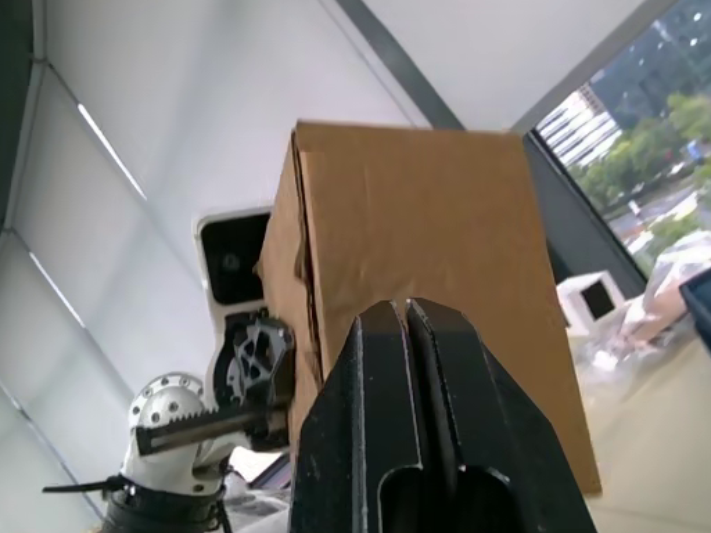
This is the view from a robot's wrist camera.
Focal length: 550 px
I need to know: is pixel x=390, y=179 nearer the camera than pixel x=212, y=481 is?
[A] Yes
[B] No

A

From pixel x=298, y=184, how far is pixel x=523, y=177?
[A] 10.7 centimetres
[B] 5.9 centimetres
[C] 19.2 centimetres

B

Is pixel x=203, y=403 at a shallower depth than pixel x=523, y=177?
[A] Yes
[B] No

B

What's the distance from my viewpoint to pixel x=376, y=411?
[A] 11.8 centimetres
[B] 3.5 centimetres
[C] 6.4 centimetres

C

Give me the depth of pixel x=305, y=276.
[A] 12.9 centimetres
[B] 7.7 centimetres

A

